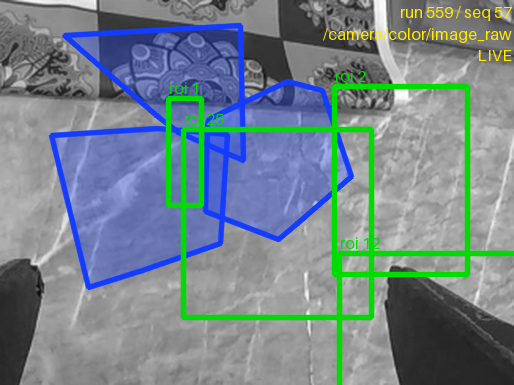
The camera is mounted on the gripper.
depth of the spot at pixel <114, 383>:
13 inches
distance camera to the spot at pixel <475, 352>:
4 inches
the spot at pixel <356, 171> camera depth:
16 inches
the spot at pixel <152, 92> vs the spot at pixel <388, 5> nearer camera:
the spot at pixel <152, 92>
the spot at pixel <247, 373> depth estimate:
14 inches
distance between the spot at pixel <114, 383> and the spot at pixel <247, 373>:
3 inches
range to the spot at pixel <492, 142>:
18 inches
